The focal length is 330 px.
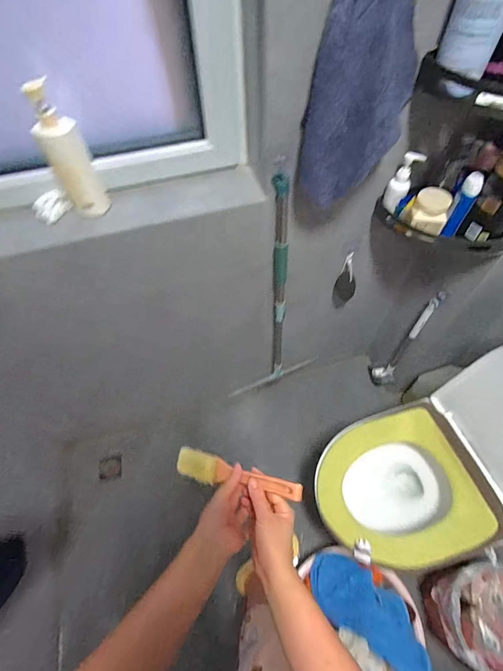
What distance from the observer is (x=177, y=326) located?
992 millimetres

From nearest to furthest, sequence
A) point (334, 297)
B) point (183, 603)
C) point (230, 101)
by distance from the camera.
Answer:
1. point (183, 603)
2. point (230, 101)
3. point (334, 297)

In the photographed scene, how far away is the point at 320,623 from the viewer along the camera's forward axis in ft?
1.193

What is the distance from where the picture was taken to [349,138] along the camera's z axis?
0.566m

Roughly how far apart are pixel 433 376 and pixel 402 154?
2.708ft

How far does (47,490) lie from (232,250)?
928 millimetres

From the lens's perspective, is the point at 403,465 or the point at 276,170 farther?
the point at 403,465

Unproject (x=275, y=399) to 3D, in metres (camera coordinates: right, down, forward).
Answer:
(0.100, 0.269, 1.407)

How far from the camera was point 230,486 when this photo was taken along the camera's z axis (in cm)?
46.5

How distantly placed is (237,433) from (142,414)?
1.449ft

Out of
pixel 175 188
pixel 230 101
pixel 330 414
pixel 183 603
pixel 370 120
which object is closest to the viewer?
pixel 183 603

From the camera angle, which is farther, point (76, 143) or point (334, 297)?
point (334, 297)

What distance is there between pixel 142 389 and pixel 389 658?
101.9cm

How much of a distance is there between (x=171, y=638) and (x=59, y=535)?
929 millimetres

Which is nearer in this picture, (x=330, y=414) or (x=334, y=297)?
(x=334, y=297)

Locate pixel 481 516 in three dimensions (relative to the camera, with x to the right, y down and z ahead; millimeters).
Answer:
(569, 449, 826)

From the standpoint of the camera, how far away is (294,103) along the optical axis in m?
0.554

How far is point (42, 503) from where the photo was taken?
1020 mm

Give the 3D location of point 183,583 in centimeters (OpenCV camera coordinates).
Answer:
(-7.8, 28.4, 38.2)

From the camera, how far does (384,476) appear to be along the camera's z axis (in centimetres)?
109.6

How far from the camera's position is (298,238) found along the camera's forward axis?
76.4 centimetres

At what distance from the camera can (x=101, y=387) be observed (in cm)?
105.6

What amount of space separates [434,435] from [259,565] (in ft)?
2.317
